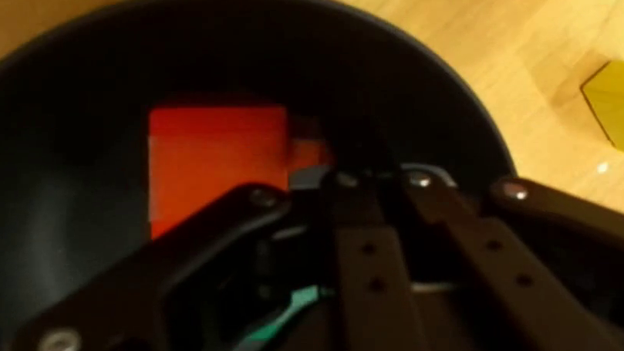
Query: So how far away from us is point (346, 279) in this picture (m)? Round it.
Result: Approximately 0.09 m.
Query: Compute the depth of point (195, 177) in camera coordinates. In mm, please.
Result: 168 mm, roughly.
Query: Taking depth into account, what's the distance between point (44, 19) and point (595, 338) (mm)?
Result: roughly 178 mm
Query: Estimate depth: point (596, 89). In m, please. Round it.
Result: Estimated at 0.24 m.
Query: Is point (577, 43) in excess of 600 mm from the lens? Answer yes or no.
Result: No.
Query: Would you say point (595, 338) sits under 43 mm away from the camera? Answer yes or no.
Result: No.
